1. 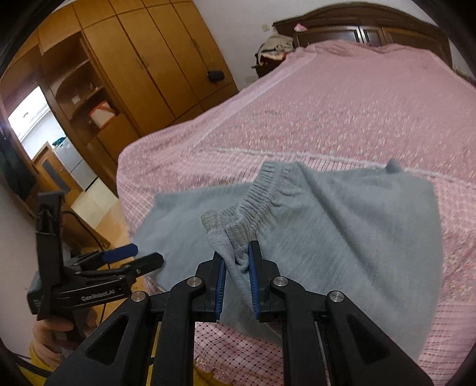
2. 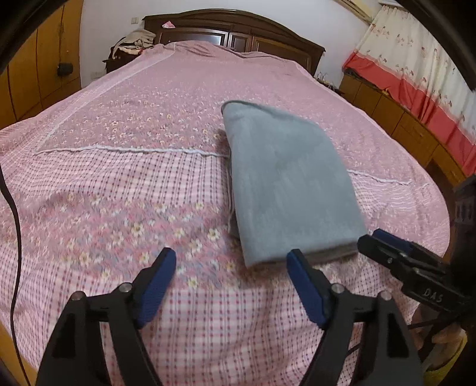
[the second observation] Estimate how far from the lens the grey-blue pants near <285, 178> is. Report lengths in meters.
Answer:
0.15 m
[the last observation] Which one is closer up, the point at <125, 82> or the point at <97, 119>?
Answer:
the point at <97, 119>
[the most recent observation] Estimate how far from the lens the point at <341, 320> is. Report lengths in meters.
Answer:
0.05 m
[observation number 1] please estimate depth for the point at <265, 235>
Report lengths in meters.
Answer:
0.15 m
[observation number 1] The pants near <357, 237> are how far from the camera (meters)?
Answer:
0.12 m
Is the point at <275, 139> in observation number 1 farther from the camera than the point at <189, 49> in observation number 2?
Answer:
no
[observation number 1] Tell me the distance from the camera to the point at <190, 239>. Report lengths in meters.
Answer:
0.22 m
